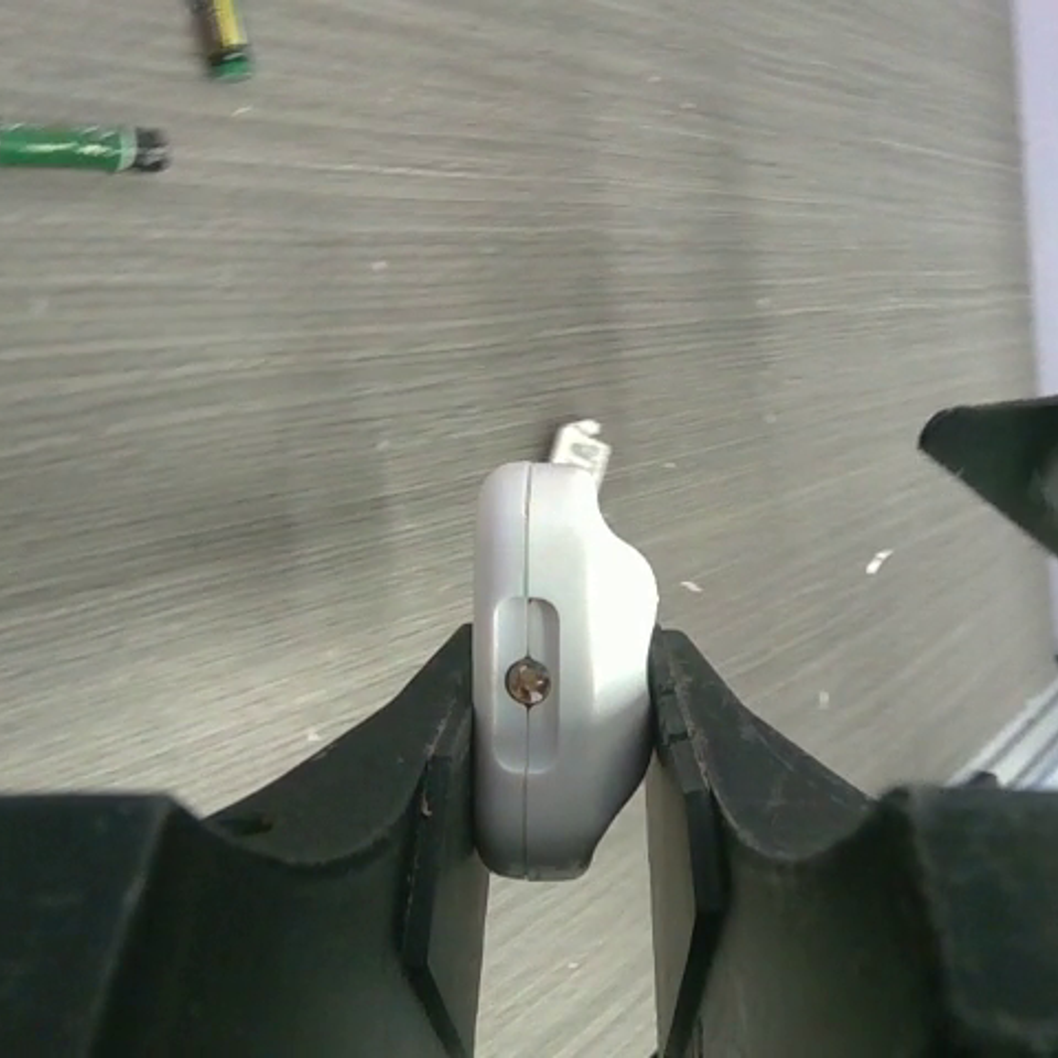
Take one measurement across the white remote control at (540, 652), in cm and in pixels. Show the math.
True size ≈ 2.0 cm
Edges: (472, 649), (646, 657)
Apparent size = √((646 - 472)² + (657 - 649)²) = 174 px
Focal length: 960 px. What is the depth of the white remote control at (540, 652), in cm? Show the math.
Depth = focal length · true size / apparent size = 960 · 2.0 / 174 = 11.0 cm
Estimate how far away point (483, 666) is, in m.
0.107
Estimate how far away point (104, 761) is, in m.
0.224
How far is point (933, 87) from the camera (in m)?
0.573
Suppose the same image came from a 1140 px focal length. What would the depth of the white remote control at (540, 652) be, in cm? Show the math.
Depth = focal length · true size / apparent size = 1140 · 2.0 / 174 = 13.1 cm
